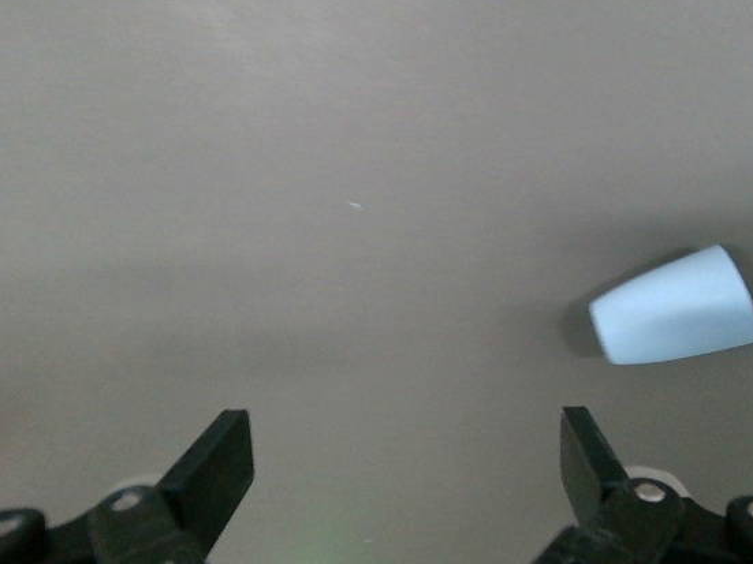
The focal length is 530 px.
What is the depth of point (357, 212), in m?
0.459
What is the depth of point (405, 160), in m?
0.443
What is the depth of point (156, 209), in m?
0.476
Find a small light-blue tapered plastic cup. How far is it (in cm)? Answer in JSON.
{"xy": [688, 307], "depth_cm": 38.7}
